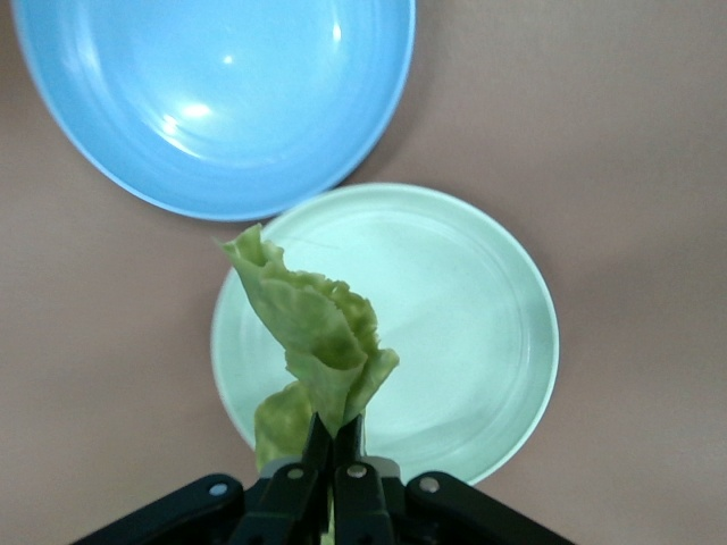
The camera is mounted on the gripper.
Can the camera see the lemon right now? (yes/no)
No.
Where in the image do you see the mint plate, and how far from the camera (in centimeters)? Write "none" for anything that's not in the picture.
x=478, y=329, 26.7cm
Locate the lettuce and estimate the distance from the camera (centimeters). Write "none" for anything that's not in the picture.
x=318, y=335, 13.8cm
